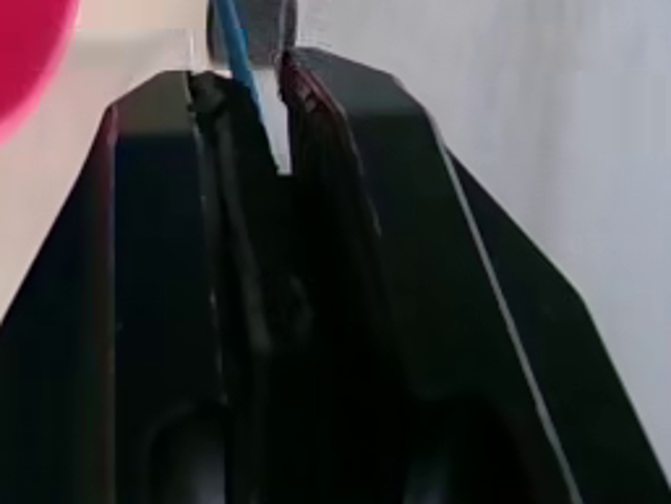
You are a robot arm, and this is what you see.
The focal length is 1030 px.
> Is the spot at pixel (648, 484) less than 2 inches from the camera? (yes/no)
No
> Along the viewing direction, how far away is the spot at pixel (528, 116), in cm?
86.9
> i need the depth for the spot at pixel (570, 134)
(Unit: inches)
34.3
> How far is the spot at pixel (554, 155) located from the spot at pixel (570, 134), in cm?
2.2
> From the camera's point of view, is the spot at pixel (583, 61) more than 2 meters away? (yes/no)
No
